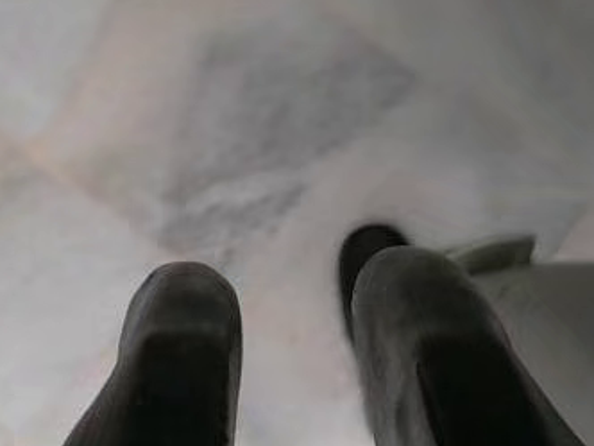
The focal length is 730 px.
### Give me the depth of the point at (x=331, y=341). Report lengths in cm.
Approximately 62.5 centimetres

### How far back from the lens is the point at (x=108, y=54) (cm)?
Approximately 61.9 centimetres

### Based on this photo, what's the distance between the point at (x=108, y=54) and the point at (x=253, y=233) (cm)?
Approximately 19.7 centimetres

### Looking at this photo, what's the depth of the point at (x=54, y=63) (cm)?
Approximately 62.0 centimetres

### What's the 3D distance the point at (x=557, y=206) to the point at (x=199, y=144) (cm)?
Approximately 30.4 centimetres

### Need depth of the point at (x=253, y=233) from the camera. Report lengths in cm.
Approximately 62.3 centimetres

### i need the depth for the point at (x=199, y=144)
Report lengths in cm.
Approximately 62.1 centimetres

